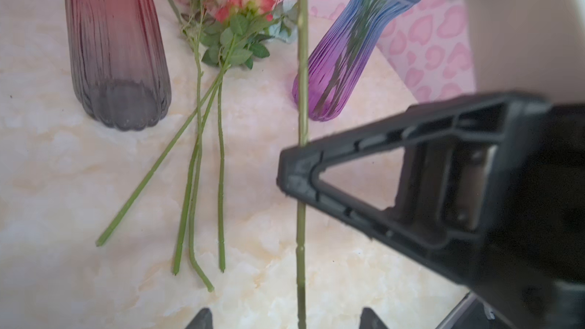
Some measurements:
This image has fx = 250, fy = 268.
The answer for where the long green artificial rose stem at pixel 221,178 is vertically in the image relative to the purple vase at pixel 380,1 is down.
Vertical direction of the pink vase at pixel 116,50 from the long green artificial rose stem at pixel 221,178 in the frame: up
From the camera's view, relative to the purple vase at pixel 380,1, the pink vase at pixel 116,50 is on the left.
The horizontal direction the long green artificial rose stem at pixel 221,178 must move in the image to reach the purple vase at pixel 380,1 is right.
